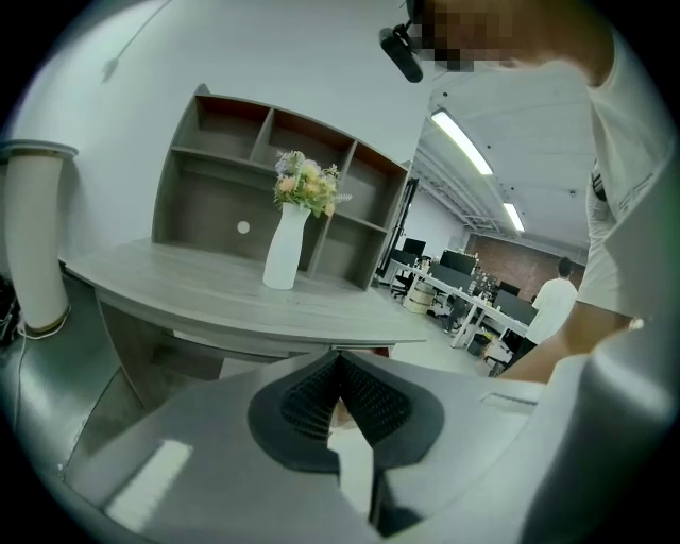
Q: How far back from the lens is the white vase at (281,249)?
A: 40 centimetres
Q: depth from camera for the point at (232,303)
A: 29 centimetres
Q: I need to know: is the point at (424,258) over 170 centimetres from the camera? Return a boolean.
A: true
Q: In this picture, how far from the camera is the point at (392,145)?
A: 62 centimetres
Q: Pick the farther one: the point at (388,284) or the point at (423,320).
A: the point at (388,284)
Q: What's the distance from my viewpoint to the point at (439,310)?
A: 319 centimetres
